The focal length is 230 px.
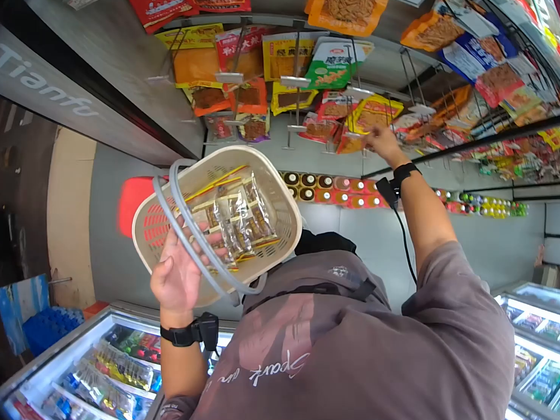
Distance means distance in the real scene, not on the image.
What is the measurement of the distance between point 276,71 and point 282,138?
58.7 cm

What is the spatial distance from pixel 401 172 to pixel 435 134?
85.8 cm

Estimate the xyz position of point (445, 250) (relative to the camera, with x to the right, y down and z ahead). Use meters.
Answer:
(0.249, 0.064, 0.282)

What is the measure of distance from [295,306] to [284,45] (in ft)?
2.04

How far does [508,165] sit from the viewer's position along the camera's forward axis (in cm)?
112.8

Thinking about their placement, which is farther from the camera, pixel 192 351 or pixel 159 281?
pixel 192 351

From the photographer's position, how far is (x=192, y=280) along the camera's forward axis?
35.3cm

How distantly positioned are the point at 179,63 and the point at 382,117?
851 millimetres

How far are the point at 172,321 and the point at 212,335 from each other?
7.3 cm

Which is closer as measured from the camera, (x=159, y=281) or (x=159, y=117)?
(x=159, y=281)

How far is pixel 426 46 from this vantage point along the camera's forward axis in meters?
0.43

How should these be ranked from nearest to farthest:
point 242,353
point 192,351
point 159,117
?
point 242,353 → point 192,351 → point 159,117

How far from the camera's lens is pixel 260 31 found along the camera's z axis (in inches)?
19.83

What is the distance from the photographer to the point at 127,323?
117.5 cm

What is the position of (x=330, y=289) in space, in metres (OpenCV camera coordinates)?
(0.089, 0.143, 0.393)

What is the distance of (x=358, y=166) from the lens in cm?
125.2

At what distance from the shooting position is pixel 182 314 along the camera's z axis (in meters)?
0.32

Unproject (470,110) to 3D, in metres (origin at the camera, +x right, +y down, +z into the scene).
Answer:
(0.759, -0.401, 0.633)

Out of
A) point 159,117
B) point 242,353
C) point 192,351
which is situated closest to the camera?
point 242,353

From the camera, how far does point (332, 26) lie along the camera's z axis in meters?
0.41

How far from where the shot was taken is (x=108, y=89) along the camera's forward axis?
0.37 m

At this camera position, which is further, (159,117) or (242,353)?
(159,117)

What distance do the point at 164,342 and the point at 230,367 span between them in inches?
5.29
